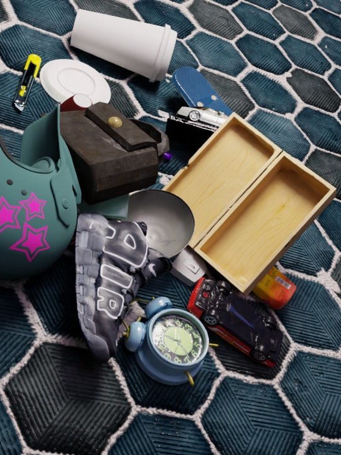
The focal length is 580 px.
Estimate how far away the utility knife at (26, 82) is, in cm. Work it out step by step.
Edge pixels: (37, 54), (17, 111)
Real span across the line of sight ~ 12.2 cm
Span in the image = sqrt((37 - 17)**2 + (111 - 54)**2) = 60 px
Distance from the camera = focal length * real span / span in the image = 580 * 12.2 / 60 = 117.9 cm
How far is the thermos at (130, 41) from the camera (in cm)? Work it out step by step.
Edge pixels: (71, 30), (172, 56)
Real span across the line of sight ~ 23.3 cm
Span in the image = sqrt((172 - 71)**2 + (56 - 30)**2) = 104 px
Distance from the camera = focal length * real span / span in the image = 580 * 23.3 / 104 = 129.9 cm
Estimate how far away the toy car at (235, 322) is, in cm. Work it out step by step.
Edge pixels: (192, 290), (280, 349)
Real span across the line of sight ~ 18.4 cm
Span in the image = sqrt((280 - 192)**2 + (349 - 290)**2) = 106 px
Distance from the camera = focal length * real span / span in the image = 580 * 18.4 / 106 = 100.7 cm
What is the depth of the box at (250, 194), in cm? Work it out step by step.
Edge pixels: (286, 152), (196, 252)
Real span across the line of sight ~ 24.9 cm
Span in the image = sqrt((286 - 196)**2 + (252 - 152)**2) = 135 px
Distance from the camera = focal length * real span / span in the image = 580 * 24.9 / 135 = 107.0 cm
